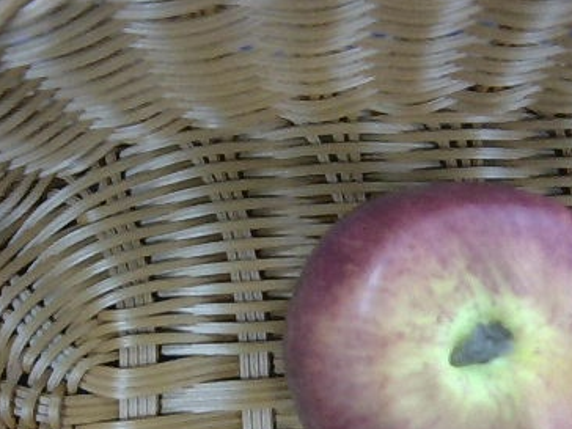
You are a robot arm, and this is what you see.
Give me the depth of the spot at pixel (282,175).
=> Depth: 0.203 meters.
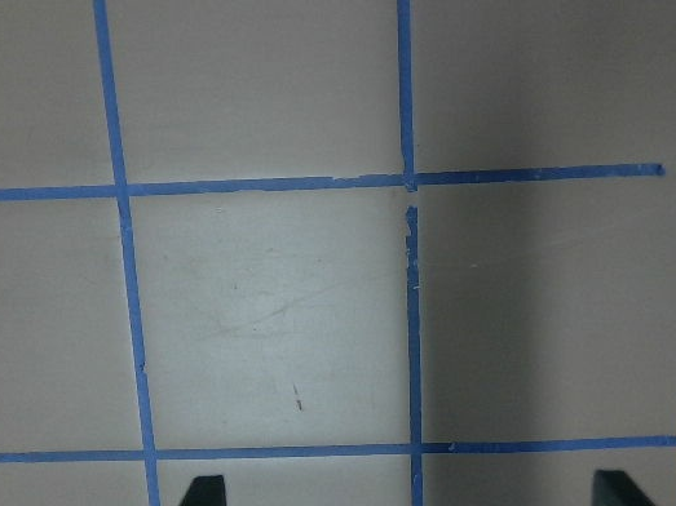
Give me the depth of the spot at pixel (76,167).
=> Depth: 0.506 meters.
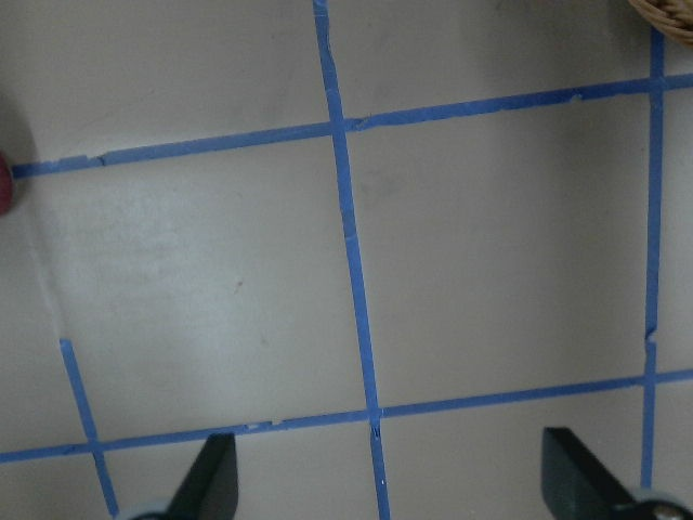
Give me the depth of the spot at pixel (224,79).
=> Depth: 0.362 meters.
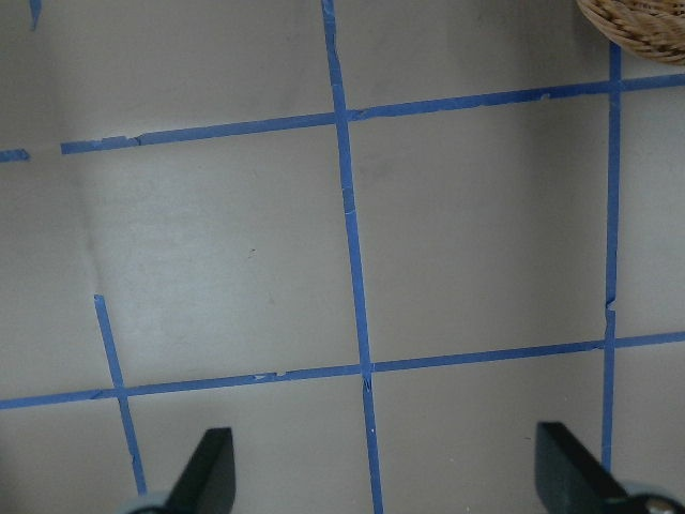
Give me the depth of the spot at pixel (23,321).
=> Depth: 0.474 meters.
